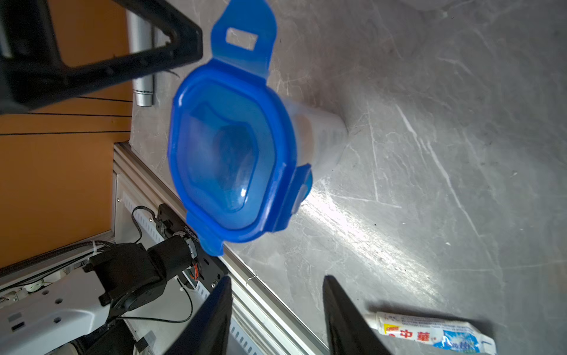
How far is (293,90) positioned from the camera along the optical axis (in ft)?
0.74

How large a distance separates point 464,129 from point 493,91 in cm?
2.8

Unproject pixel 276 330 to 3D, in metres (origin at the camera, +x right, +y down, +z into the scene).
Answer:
(-0.001, 0.230, 0.312)

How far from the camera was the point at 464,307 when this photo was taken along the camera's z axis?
180 millimetres

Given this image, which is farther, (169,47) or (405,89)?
(405,89)

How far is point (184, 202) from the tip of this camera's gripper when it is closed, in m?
0.07

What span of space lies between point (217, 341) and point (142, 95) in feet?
1.28

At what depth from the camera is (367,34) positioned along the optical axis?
181mm

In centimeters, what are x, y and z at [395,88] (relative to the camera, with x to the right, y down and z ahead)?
(10.6, -7.0, 17.8)

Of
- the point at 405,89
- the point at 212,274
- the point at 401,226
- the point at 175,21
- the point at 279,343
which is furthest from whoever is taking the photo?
the point at 212,274

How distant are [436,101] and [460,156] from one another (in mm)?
46

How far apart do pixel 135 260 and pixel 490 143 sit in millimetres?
440

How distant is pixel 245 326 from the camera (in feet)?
1.14

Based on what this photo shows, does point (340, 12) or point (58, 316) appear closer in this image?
point (340, 12)

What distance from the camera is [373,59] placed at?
182 mm

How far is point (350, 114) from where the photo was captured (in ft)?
0.66

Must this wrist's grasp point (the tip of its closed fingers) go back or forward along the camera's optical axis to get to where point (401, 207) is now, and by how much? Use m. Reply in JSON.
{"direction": "forward", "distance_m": 0.096}

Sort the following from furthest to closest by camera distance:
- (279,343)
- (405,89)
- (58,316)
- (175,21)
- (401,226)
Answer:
1. (279,343)
2. (58,316)
3. (401,226)
4. (405,89)
5. (175,21)

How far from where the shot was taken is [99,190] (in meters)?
0.51

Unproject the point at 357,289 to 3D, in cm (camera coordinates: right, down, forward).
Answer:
(9.3, 12.5, 22.9)

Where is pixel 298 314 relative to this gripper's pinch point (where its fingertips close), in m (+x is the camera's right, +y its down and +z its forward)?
(0.029, 0.136, 0.186)

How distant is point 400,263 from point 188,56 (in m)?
0.24

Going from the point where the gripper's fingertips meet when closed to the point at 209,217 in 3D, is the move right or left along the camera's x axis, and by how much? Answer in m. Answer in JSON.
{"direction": "left", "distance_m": 0.038}

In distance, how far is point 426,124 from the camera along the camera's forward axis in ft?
0.56

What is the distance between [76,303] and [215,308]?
0.29 metres

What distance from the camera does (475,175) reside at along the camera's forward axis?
0.527ft
